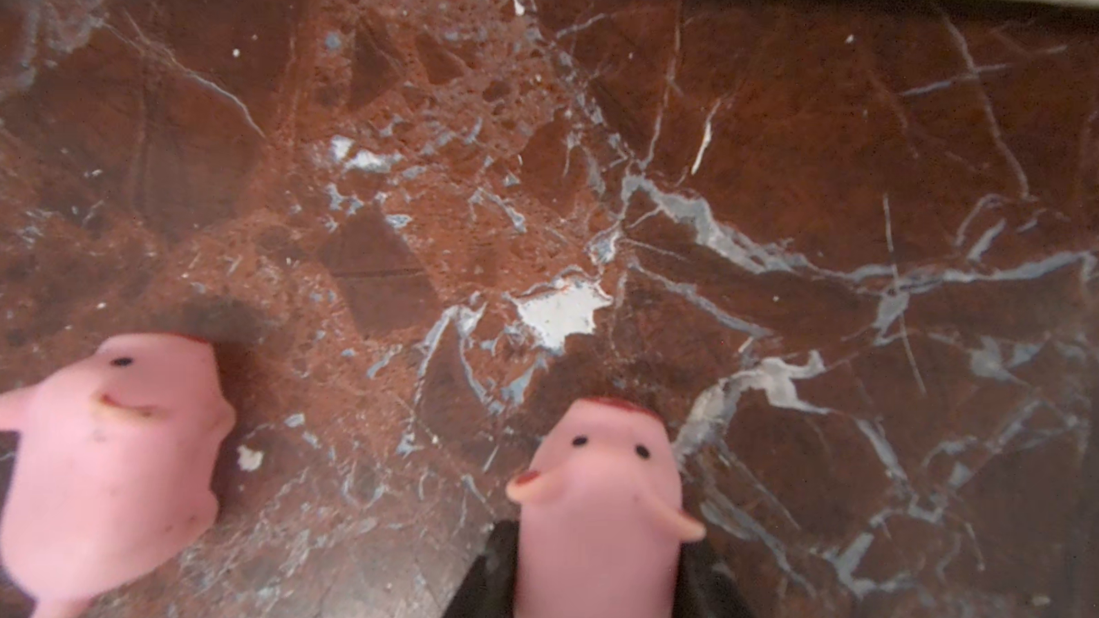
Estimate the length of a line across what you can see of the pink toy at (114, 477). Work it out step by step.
True size ≈ 4.1 cm
Opposite edges: (61, 369), (158, 566)
Apparent size = √((158 - 61)² + (566 - 369)²) = 220 px
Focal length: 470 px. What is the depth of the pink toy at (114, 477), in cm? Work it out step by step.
Depth = focal length · true size / apparent size = 470 · 4.1 / 220 = 8.8 cm
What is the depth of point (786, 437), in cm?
10.4
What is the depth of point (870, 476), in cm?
10.1
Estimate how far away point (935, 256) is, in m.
0.110
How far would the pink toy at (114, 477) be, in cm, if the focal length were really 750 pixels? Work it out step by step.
Depth = focal length · true size / apparent size = 750 · 4.1 / 220 = 14.0 cm
